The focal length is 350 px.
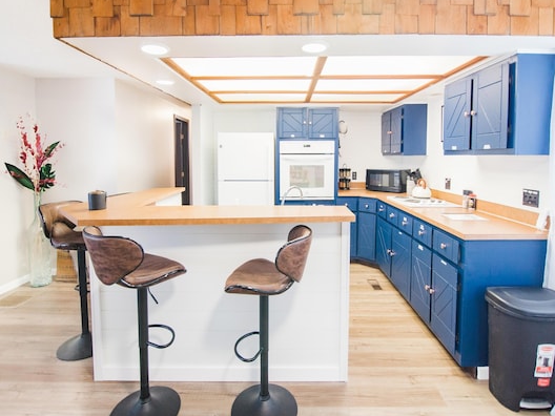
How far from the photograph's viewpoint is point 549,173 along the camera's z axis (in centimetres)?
227

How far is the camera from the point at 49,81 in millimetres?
3920

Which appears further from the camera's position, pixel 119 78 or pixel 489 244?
pixel 119 78

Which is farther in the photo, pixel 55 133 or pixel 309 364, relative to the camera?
pixel 55 133

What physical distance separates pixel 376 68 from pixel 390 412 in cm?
245

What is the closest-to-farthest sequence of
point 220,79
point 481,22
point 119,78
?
point 481,22 < point 220,79 < point 119,78

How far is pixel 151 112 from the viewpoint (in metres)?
4.73

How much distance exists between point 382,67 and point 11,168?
148 inches

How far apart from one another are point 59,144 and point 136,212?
2.48m

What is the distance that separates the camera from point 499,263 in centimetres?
223

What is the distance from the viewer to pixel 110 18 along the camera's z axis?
2001 mm

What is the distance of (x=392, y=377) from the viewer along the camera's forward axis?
2.29 metres

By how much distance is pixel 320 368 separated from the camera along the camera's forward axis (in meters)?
2.28

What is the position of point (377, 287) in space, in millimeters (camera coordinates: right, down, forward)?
(1126, 883, 3903)

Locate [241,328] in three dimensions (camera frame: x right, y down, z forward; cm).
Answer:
(-23, 77, 226)

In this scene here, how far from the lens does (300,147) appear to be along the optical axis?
15.2 feet

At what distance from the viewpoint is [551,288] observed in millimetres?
2131

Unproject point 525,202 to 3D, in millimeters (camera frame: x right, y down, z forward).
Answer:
(1866, -45, 2584)

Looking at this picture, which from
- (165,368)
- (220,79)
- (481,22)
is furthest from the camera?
(220,79)

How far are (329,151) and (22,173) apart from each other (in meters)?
3.50

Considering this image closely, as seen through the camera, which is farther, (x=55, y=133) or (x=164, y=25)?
(x=55, y=133)

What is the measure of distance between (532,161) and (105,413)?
324 cm

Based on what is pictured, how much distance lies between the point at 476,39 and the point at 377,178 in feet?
9.63
